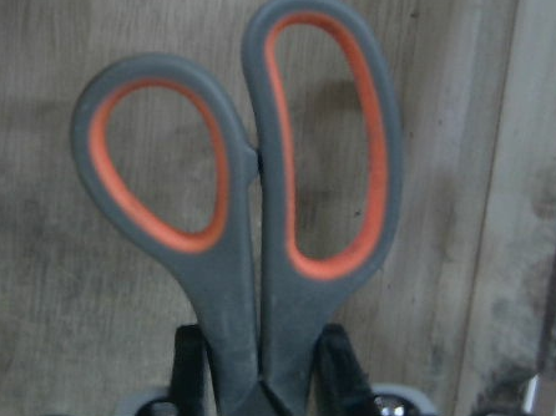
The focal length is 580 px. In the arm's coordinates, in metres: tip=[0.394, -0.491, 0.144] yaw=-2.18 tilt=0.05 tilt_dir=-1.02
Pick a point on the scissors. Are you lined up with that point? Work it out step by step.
Scissors: pixel (259, 366)
Going straight down, the gripper lands at: (260, 362)
Offset right in the picture ≈ -0.001 m
Offset up in the picture ≈ 0.005 m
Picture right, in the arm's axes = (cos(yaw), sin(yaw)) = (cos(-2.18), sin(-2.18)) = (-0.572, -0.820)
Picture up, in the arm's axes = (-sin(yaw), cos(yaw)) = (0.820, -0.572)
Move = offset right · picture right + offset up · picture up = -0.001 · (-0.572, -0.820) + 0.005 · (0.820, -0.572) = (0.005, -0.002) m
Target = tip + move = (0.394, -0.491) + (0.005, -0.002) = (0.399, -0.493) m
Distance to move = √(0.005² + (-0.002)²) = 0.005 m
Lined up (within 0.02 m)? 0.005 < 0.02, so yes
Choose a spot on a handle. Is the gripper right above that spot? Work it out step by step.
Handle: pixel (304, 288)
Going straight down, the gripper lands at: (260, 362)
Offset right in the picture ≈ 0.010 m
Offset up in the picture ≈ 0.026 m
Picture right, in the arm's axes = (cos(yaw), sin(yaw)) = (cos(-2.18), sin(-2.18)) = (-0.572, -0.820)
Picture up, in the arm's axes = (-sin(yaw), cos(yaw)) = (0.820, -0.572)
Move = offset right · picture right + offset up · picture up = 0.010 · (-0.572, -0.820) + 0.026 · (0.820, -0.572) = (0.016, -0.023) m
Target = tip + move = (0.394, -0.491) + (0.016, -0.023) = (0.410, -0.514) m
Distance to move = √(0.016² + (-0.023)²) = 0.028 m
Lined up (within 0.02 m)? 0.028 ≥ 0.02, so no
